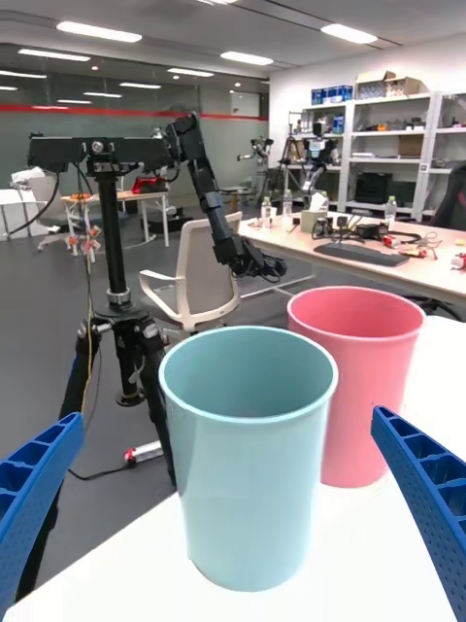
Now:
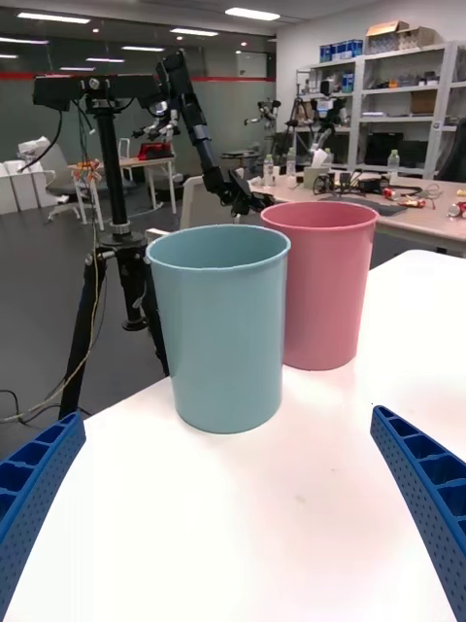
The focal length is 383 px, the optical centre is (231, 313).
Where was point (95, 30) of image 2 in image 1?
[94, 68]
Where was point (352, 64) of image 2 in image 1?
[343, 108]
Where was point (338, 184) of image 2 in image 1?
[336, 228]
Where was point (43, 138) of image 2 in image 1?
[37, 169]
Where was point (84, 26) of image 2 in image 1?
[84, 64]
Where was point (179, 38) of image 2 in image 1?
[175, 77]
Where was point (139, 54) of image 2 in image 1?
[136, 91]
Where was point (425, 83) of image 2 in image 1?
[412, 128]
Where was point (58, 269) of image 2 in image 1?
[46, 303]
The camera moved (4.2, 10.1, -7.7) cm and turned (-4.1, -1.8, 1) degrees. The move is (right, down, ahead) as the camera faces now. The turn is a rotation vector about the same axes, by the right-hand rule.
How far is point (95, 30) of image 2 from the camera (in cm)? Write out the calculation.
Match in image 1: (94, 68)
Lens distortion: small
Without the rotation = (94, 68) rotated by (4.1, 1.8, -1) degrees = (96, 33)
Shift in y = 33 − 30 = 3 px, too small to triangulate
Depth ≈ 602.0 cm
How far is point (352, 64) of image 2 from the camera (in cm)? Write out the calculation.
Match in image 1: (343, 108)
Lens distortion: small
Without the rotation = (343, 108) rotated by (4.1, 1.8, -1) degrees = (357, 67)
Shift in x = 357 − 352 = 5 px, too small to triangulate
Depth ≈ 654.3 cm
